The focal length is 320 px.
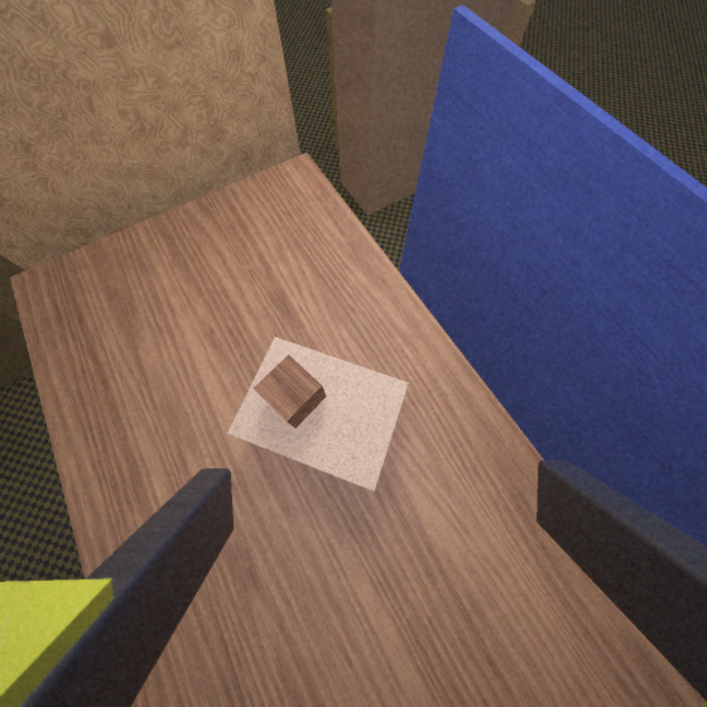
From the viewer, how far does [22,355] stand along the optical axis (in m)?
1.236

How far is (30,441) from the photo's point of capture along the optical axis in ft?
4.089

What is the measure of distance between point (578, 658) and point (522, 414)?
0.696 metres

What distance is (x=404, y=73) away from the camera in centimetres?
110.9

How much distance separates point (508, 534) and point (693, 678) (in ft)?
1.186

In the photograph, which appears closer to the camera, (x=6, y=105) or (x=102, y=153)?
(x=6, y=105)

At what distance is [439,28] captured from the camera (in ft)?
3.426

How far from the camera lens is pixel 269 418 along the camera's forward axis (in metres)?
0.346

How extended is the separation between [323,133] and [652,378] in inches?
77.78

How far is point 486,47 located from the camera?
0.514 metres

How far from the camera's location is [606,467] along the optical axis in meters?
0.749

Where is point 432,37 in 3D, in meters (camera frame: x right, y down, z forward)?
(0.261, -1.044, 1.055)

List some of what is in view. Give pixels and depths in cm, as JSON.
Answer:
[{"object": "box", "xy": [336, 422], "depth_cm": 34.4}, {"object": "cube", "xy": [291, 392], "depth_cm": 30.8}]

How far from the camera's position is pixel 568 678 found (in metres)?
0.323

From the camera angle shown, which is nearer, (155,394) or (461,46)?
(155,394)

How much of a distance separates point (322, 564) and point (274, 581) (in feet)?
0.180

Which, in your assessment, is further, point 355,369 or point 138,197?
point 138,197

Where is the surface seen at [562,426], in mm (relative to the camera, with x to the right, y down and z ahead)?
(534, 185, 816)
